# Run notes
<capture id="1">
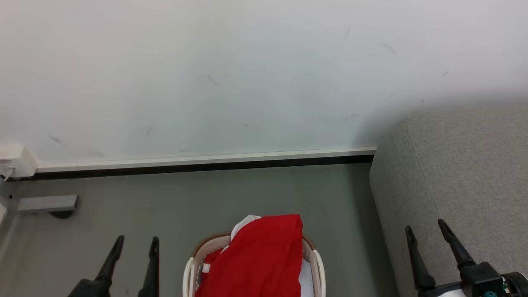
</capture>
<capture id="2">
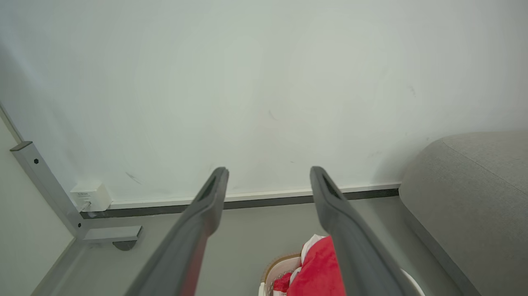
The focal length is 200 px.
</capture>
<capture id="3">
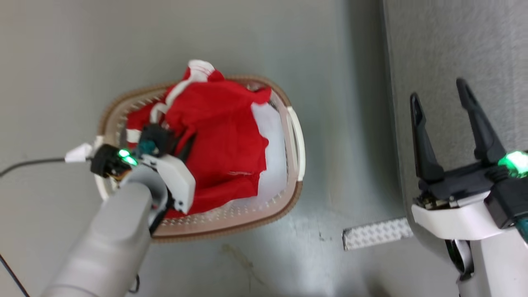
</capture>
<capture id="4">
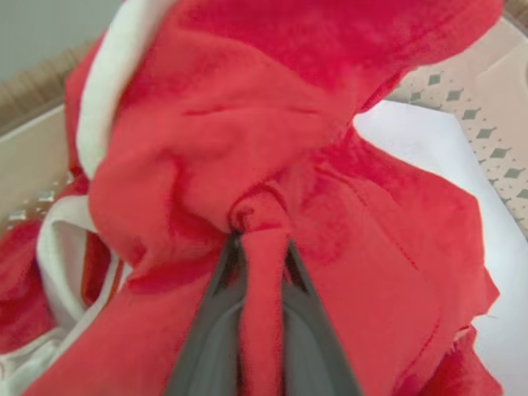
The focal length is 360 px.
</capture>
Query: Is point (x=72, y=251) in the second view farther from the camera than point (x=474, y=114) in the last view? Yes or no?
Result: yes
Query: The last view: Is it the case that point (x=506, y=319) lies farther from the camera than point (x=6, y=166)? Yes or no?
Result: yes
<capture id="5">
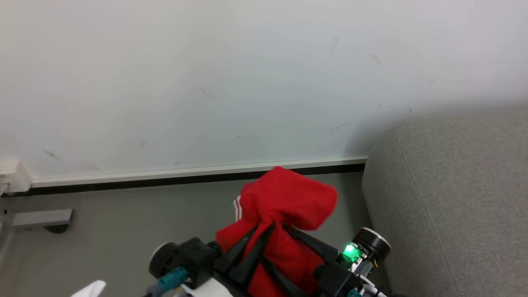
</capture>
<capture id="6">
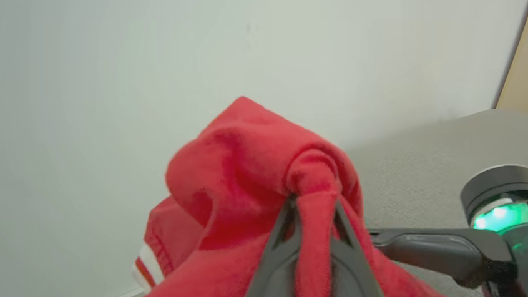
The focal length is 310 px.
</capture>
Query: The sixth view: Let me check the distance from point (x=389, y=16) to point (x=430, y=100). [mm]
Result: around 410 millimetres
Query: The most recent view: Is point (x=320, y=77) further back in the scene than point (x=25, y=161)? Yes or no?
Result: yes
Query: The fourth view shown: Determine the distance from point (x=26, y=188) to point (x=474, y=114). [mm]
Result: around 204 millimetres
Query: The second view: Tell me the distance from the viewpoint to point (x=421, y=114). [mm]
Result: around 647 millimetres
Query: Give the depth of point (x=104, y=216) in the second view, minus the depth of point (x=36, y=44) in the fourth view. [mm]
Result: 469 millimetres
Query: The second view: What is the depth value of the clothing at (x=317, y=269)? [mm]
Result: around 426 millimetres
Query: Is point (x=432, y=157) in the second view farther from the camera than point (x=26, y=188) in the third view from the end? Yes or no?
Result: yes
